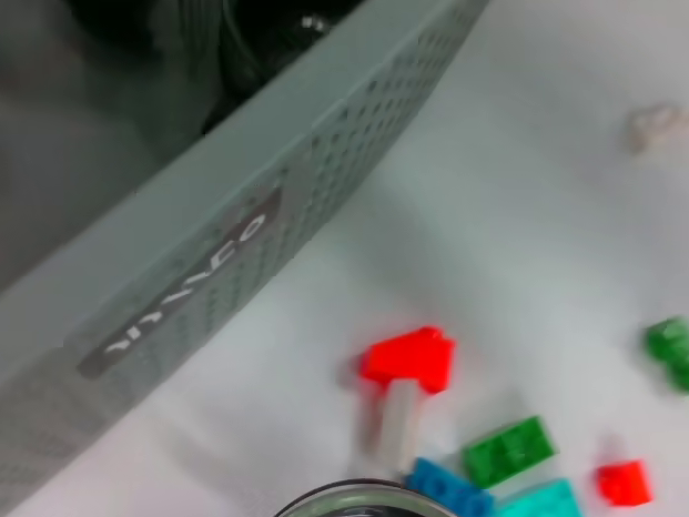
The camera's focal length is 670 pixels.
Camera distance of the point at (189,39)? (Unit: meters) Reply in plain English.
Along the camera's viewing axis, the point at (189,39) is 0.259 meters out.

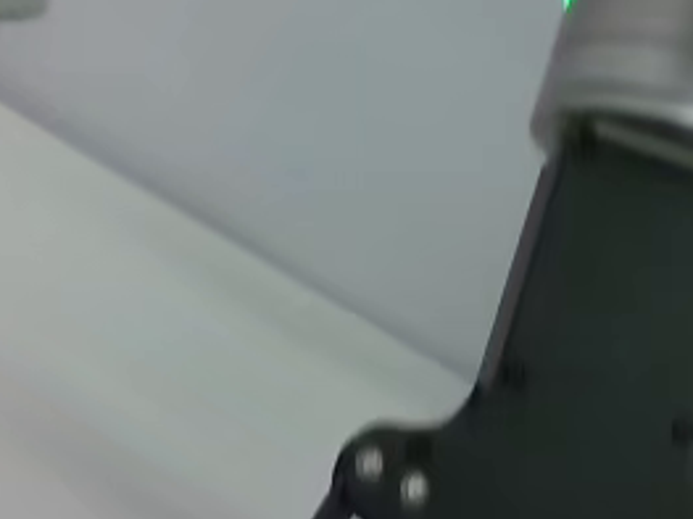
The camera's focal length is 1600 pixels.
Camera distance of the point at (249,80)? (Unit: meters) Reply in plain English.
Along the camera's viewing axis, the point at (249,80) is 0.889 meters out.

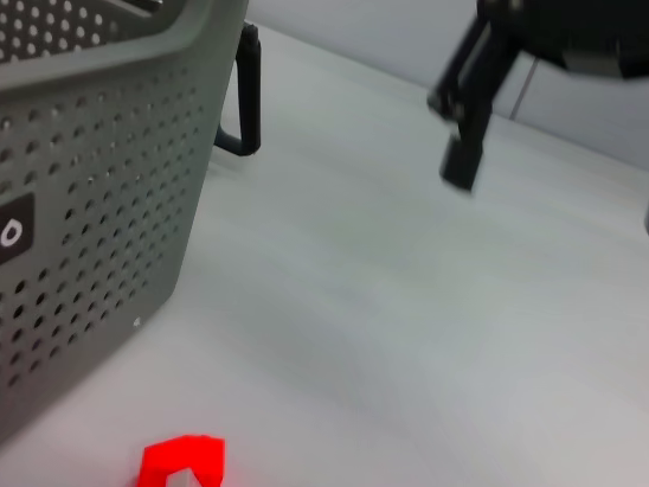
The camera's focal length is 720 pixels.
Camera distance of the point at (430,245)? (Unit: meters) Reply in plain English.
Along the camera's viewing axis, the point at (430,245) is 0.532 meters out.

